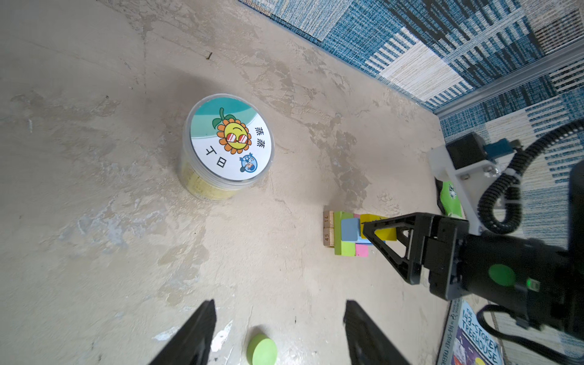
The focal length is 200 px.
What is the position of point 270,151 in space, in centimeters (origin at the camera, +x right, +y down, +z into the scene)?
(-1.0, -2.3, 20.2)

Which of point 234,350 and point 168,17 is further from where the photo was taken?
point 168,17

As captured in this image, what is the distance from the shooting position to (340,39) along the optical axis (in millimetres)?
472

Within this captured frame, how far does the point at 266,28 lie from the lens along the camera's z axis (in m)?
0.373

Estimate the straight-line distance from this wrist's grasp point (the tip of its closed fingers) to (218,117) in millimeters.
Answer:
144

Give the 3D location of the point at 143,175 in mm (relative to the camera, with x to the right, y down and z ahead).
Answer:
(-145, -1, 216)

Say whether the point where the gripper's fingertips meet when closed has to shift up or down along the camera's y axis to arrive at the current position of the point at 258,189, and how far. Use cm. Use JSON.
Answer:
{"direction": "up", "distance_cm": 3.4}

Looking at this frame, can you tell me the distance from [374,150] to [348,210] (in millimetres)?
168

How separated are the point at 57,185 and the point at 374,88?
603 mm

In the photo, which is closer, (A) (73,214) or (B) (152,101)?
(A) (73,214)

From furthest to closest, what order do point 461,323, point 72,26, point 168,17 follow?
point 461,323
point 168,17
point 72,26

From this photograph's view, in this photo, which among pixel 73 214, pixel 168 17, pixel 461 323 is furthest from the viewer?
pixel 461 323

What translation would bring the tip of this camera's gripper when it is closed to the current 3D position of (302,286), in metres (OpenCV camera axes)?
(0.031, 0.091, 0.186)

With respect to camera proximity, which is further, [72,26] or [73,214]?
[72,26]

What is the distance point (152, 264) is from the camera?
0.202 meters

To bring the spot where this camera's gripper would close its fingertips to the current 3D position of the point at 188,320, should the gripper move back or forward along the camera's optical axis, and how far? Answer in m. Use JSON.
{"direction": "back", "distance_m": 0.018}

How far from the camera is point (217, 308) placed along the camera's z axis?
221 mm

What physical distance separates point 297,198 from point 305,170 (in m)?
0.048

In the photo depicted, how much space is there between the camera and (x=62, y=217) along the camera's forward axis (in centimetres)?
17.8

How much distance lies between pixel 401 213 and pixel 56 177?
0.545 metres

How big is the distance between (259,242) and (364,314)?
198 mm

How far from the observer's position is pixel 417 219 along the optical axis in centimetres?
19.9

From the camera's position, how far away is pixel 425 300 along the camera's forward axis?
417 millimetres

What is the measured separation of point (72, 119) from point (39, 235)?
102 millimetres

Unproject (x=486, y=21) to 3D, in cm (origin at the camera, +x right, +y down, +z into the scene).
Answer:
(46.0, -32.0, 45.3)

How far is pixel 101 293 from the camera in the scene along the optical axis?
7.03 inches

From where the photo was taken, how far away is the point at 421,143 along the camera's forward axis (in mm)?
595
